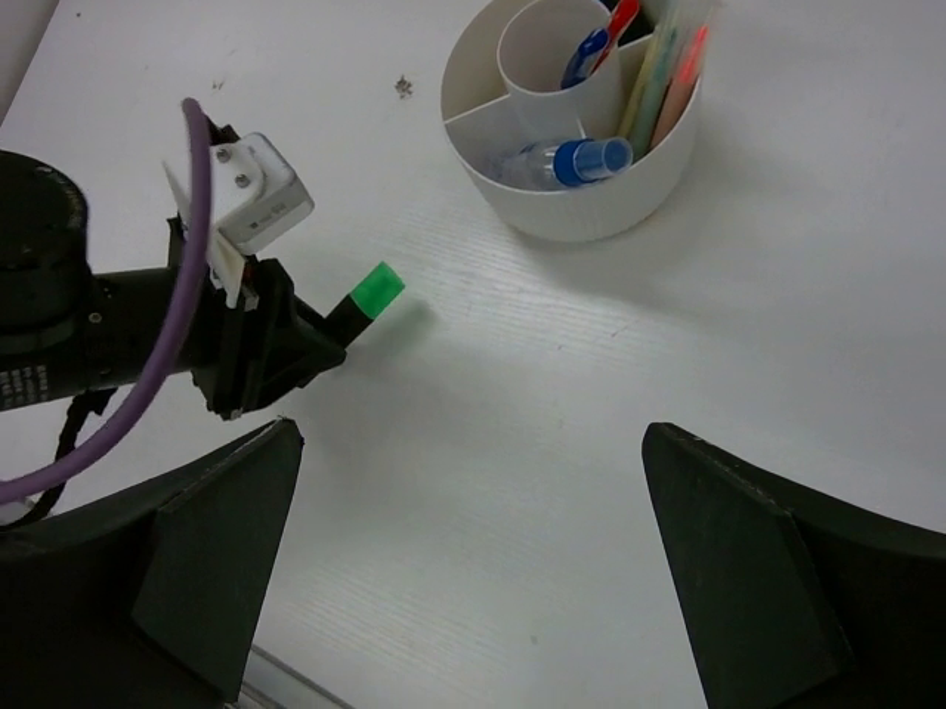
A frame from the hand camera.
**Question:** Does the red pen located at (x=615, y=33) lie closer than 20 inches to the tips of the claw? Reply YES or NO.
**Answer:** YES

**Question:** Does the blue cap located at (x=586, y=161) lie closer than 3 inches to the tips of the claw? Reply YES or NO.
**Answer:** NO

